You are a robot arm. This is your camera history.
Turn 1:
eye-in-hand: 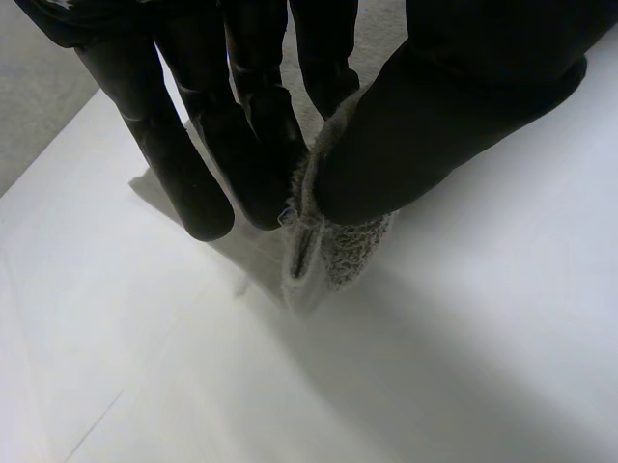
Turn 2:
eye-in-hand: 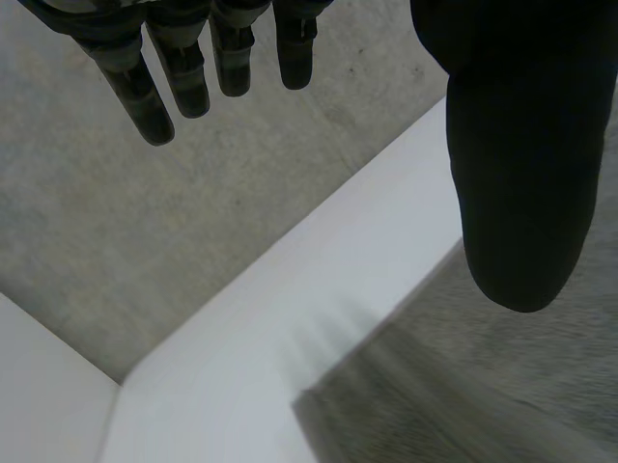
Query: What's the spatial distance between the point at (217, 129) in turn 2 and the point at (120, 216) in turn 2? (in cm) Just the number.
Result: 21.0
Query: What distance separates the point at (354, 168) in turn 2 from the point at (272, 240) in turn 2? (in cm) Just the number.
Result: 20.4
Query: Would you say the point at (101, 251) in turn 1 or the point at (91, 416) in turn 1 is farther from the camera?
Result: point at (101, 251) in turn 1
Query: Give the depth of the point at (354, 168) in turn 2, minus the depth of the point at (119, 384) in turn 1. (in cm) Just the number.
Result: 42.3
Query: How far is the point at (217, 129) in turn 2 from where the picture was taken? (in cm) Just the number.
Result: 62.4
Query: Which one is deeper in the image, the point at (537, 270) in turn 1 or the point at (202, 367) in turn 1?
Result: point at (202, 367) in turn 1
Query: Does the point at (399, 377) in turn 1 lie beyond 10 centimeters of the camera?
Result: Yes.
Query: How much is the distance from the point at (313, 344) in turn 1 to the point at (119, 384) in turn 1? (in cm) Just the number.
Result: 16.7
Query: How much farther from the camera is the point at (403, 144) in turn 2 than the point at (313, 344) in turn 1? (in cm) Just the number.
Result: 44.9
